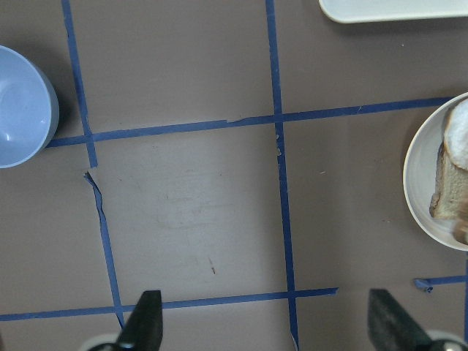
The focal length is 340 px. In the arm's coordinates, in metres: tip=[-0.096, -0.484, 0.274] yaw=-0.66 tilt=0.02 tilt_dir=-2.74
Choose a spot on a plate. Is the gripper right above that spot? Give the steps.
Plate: at (420, 167)
Going straight down, the gripper lands at: (249, 192)
Offset right in the picture ≈ 0.215 m
Offset up in the picture ≈ 0.029 m
Picture right, in the arm's axes = (cos(yaw), sin(yaw)) = (cos(-0.66), sin(-0.66)) = (0.790, -0.613)
Picture up, in the arm's axes = (-sin(yaw), cos(yaw)) = (0.613, 0.790)
Move = offset right × picture right + offset up × picture up = 0.215 × (0.790, -0.613) + 0.029 × (0.613, 0.790) = (0.188, -0.109) m
New position = tip + move = (-0.096, -0.484) + (0.188, -0.109) = (0.092, -0.593) m
Length of the move = √(0.188² + (-0.109)²) = 0.217 m
Lined up (within 0.02 m)? 0.217 ≥ 0.02, so no
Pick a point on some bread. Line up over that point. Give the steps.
Bread: at (449, 195)
Going straight down, the gripper lands at: (249, 192)
Offset right in the picture ≈ 0.247 m
Offset up in the picture ≈ -0.006 m
Picture right, in the arm's axes = (cos(yaw), sin(yaw)) = (cos(-0.66), sin(-0.66)) = (0.790, -0.613)
Picture up, in the arm's axes = (-sin(yaw), cos(yaw)) = (0.613, 0.790)
Move = offset right × picture right + offset up × picture up = 0.247 × (0.790, -0.613) + (-0.006) × (0.613, 0.790) = (0.191, -0.156) m
New position = tip + move = (-0.096, -0.484) + (0.191, -0.156) = (0.095, -0.640) m
Length of the move = √(0.191² + (-0.156)²) = 0.247 m
Lined up before the move (within 0.02 m)? 0.247 ≥ 0.02, so no
